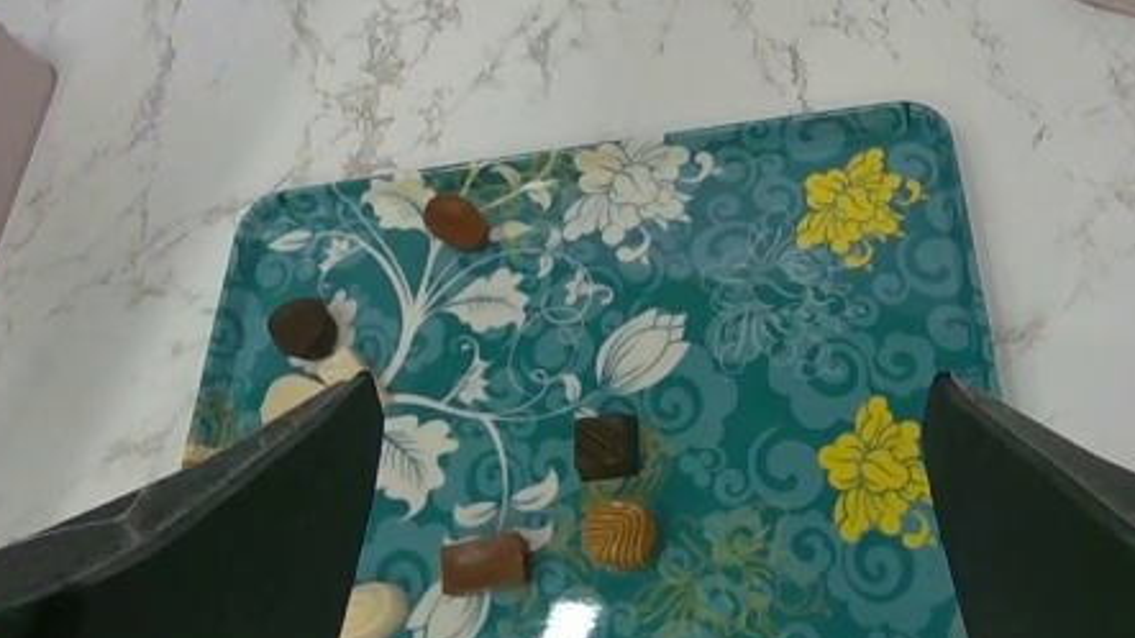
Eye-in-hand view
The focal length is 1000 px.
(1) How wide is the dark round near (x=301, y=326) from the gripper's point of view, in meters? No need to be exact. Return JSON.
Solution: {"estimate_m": 0.03}
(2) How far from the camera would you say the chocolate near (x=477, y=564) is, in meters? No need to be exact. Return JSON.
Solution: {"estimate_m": 0.42}
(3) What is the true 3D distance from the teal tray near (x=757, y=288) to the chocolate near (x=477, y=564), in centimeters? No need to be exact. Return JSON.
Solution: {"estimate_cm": 17}
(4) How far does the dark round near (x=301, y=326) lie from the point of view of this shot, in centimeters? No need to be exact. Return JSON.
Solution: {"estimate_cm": 49}
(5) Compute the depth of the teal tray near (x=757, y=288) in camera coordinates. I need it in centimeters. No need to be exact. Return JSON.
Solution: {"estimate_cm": 46}
